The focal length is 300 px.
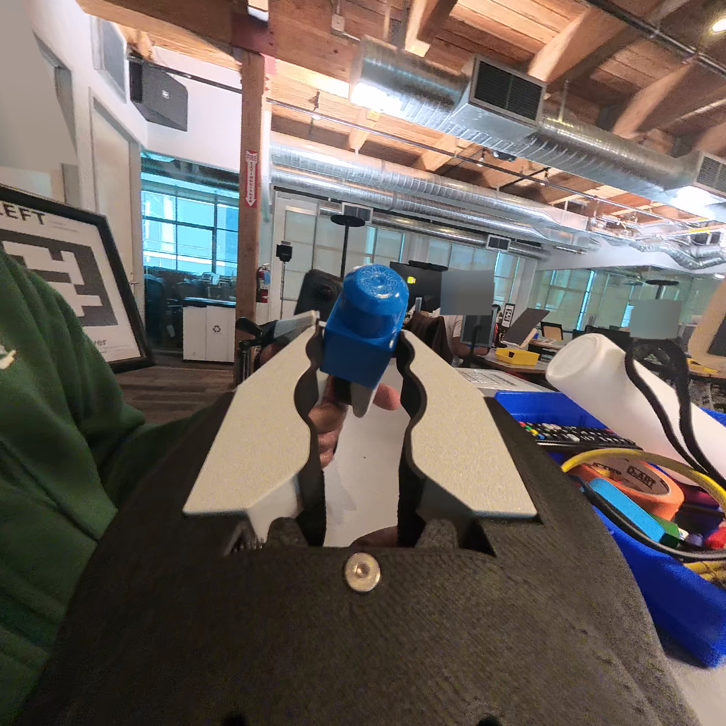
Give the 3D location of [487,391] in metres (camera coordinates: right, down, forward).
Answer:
(0.295, 0.068, 0.723)

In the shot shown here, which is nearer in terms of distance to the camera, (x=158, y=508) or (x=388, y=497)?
(x=158, y=508)

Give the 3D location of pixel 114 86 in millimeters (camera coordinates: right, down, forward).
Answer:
(-2267, -2526, 2782)

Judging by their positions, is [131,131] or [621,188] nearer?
[131,131]

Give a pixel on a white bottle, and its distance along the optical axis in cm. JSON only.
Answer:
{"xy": [613, 385], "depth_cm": 30.6}

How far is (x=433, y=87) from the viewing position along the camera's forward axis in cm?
232.6

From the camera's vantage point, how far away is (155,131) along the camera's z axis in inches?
139.26

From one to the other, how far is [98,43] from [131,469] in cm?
398.6

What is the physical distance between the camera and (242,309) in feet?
9.426

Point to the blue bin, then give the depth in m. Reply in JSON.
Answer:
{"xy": [667, 589], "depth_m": 0.180}

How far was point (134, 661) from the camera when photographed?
0.133ft

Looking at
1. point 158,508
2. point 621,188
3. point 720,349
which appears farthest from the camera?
point 621,188

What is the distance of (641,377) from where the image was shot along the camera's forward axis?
1.004ft

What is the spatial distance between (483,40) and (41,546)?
4.161m

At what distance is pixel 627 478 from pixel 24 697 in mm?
491

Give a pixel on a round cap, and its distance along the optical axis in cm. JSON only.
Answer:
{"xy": [365, 314], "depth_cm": 11.8}

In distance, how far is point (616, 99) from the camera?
3246mm

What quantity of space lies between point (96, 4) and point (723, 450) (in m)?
4.018

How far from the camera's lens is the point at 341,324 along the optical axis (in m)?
0.127

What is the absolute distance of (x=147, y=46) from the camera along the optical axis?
3.065m
